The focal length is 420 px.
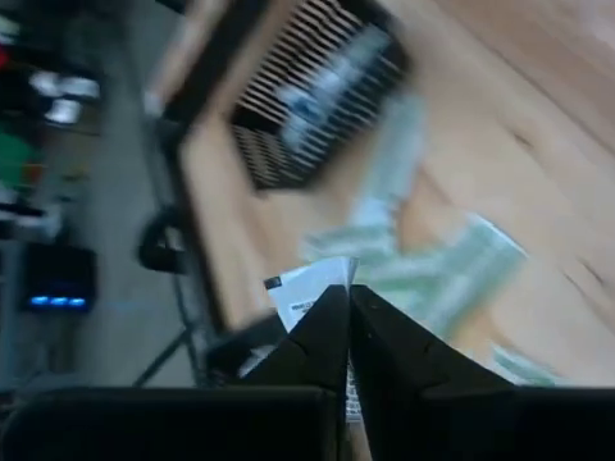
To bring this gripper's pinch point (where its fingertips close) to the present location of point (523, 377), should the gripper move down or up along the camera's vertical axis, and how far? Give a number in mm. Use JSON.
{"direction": "down", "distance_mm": 55}

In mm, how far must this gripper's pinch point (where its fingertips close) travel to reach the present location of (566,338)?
150

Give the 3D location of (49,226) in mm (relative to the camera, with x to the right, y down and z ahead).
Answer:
(-2291, -39, 3681)

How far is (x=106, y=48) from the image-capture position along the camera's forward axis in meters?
3.77

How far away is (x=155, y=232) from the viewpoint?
0.48 meters

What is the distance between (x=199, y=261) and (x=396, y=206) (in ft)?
0.81

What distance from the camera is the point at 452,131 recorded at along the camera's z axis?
0.26m

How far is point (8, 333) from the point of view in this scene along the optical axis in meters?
2.73

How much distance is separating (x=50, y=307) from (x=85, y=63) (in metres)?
2.25

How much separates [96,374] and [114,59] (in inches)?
101.38

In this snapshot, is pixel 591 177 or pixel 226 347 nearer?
pixel 591 177

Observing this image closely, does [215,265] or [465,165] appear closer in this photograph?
[465,165]

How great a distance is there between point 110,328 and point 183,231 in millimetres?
2649

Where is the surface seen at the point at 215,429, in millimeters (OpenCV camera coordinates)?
(-8, 17, 35)

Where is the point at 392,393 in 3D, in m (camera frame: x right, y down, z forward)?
(0.014, 0.027, 0.068)

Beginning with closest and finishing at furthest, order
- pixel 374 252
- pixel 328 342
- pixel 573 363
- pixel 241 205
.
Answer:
1. pixel 328 342
2. pixel 573 363
3. pixel 374 252
4. pixel 241 205

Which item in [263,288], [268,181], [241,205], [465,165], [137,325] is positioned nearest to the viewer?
[465,165]

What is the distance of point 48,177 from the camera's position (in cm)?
409.0

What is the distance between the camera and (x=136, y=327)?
247.9 centimetres

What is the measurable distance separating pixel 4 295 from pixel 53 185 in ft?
5.03

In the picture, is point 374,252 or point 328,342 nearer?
point 328,342

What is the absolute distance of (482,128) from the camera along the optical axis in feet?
0.82

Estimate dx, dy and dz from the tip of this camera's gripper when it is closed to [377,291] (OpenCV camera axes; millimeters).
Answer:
(36, 21, 172)

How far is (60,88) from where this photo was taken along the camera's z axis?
3.55 m

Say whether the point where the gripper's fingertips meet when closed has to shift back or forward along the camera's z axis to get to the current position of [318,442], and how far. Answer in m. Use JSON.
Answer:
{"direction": "back", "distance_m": 0.073}

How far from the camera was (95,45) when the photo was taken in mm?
3850

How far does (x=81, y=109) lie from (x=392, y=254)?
4118 millimetres
